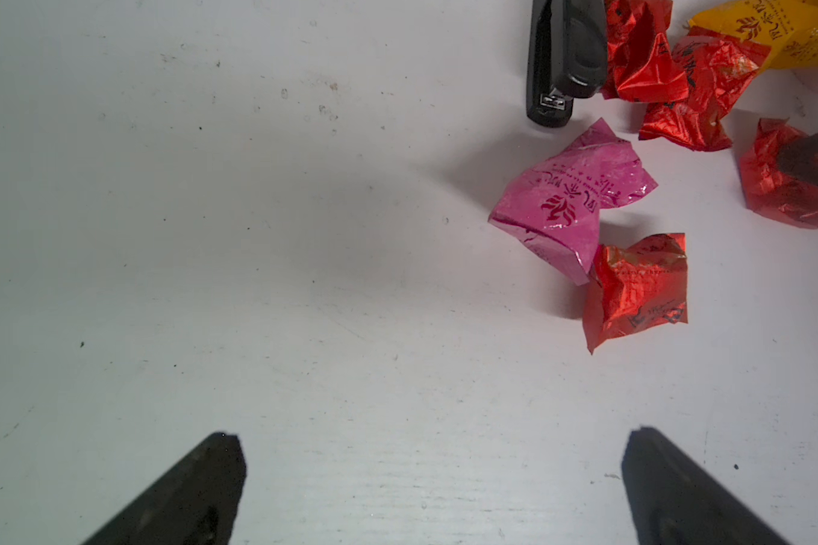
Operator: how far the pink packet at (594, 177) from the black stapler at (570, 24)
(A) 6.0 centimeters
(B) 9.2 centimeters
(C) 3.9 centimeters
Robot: (B)
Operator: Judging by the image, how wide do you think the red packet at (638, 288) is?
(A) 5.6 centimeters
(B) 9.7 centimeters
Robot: (A)
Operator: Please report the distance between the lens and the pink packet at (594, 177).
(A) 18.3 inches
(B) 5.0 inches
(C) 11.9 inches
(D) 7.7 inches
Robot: (D)
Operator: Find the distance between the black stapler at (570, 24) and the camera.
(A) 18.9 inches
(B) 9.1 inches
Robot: (B)
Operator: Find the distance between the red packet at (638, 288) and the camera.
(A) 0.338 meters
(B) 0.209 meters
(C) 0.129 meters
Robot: (B)
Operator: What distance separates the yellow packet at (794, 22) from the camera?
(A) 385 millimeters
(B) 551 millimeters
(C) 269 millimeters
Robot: (C)
